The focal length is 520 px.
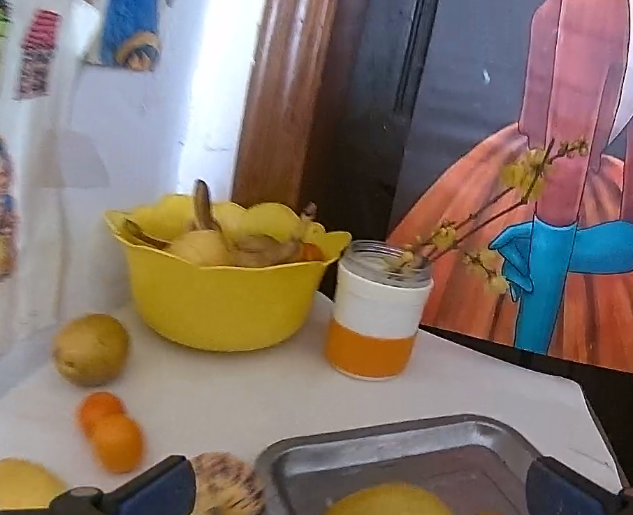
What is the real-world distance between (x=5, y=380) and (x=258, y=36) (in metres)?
0.409

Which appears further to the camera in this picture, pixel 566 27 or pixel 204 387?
pixel 566 27

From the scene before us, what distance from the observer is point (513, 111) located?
0.692 m

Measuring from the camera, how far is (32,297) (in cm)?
34.6

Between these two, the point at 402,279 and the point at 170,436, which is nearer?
the point at 170,436

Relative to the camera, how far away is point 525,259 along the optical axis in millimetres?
744

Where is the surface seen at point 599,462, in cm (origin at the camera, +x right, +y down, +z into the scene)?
(23.6, 16.5, 36.1)

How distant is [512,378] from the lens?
486 millimetres

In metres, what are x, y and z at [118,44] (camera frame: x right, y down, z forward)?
(-0.166, -0.182, 0.386)

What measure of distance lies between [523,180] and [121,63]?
33.7cm

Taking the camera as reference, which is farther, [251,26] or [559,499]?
[251,26]

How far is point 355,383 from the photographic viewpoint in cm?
43.3

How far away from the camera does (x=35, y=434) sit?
0.288 metres

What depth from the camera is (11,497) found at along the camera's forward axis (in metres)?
0.184

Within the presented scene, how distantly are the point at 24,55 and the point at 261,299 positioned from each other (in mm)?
253

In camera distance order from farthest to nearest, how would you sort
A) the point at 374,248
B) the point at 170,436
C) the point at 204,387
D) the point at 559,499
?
the point at 374,248
the point at 204,387
the point at 170,436
the point at 559,499

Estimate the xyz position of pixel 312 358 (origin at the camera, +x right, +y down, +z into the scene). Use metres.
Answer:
(-0.004, 0.090, 0.459)

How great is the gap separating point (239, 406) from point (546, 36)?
64.9cm

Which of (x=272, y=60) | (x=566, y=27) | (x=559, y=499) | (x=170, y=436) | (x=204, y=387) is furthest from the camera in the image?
(x=566, y=27)

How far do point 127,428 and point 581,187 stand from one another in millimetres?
692

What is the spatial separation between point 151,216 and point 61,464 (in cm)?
28.0

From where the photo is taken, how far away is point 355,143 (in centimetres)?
74.5

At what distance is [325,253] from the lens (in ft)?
1.527
